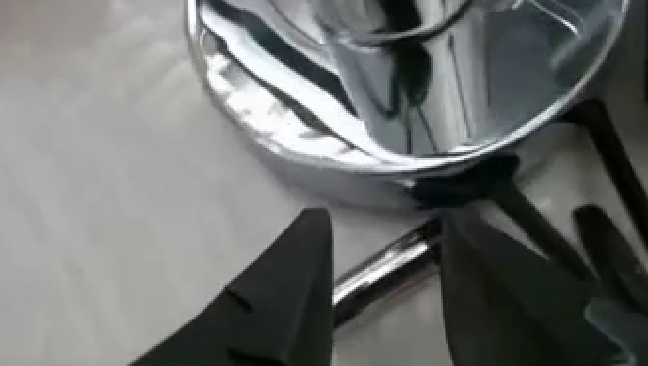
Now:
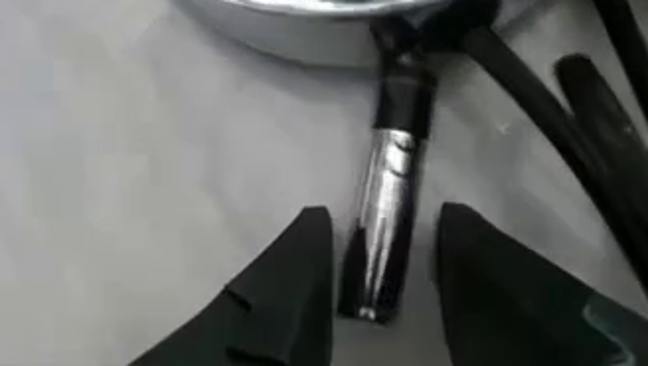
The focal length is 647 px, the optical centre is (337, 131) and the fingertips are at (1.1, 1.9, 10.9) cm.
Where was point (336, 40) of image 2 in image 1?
[379, 189]
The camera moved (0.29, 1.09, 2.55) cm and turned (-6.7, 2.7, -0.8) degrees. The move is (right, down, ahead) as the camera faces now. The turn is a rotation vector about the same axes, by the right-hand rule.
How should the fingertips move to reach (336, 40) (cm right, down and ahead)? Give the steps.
In image 1: (379, 189)
Lens distortion: small
Without the rotation = (379, 189) rotated by (6.7, -2.7, 0.8) degrees = (348, 113)
Parallax in y = 113 - 40 = 73 px
Pixels from centre = 113 - 131 = -18 px
Depth = (focal length * move down - pixels from centre * move ahead) / parallax = (647 * 1.09 - (-18) * 2.55) / 73 = (705.23 - (-45.9)) / 73 = 751.13 / 73 = 10.3 cm
Right of the camera = (x - centre x) * depth / focal length = (336 - 337) * 10.3 / 647 = 0.0 cm
Down from the camera = (y - centre y) * depth / focal length = (40 - 131) * 10.3 / 647 = -1.4 cm
Offset = (right, down, depth) - fingertips = (0.0, -1.4, 10.3) - (1.1, 1.9, 10.9) = (-1.1, -3.3, -0.6) cm
Between the fingers? no
